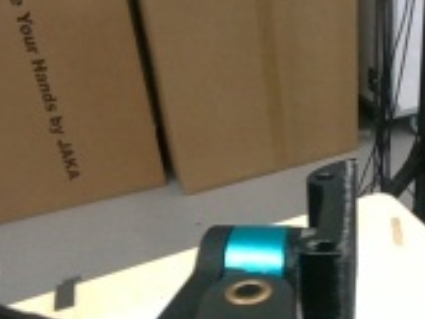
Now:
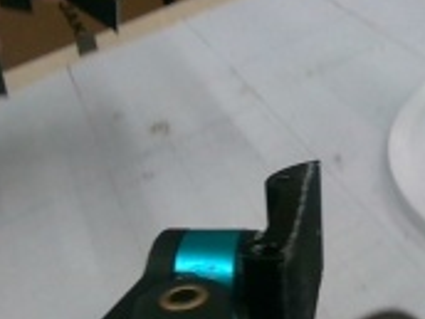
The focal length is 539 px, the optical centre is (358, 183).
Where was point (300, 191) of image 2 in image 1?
on the gripper
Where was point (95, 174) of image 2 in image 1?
out of view
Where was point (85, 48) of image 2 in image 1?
[62, 299]
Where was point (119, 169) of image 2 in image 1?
out of view
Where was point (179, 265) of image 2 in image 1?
on the gripper
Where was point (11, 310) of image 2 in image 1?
out of view
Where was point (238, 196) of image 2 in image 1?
out of view
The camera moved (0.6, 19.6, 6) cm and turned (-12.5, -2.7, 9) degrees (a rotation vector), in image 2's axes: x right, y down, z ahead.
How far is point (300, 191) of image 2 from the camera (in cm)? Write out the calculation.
Match in image 1: it moves with the camera, so can't triangulate
Estimated depth ≈ 9.0 cm
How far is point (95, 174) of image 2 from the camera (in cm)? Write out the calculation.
Match in image 1: out of view, so can't triangulate
Estimated depth ≈ 39.3 cm
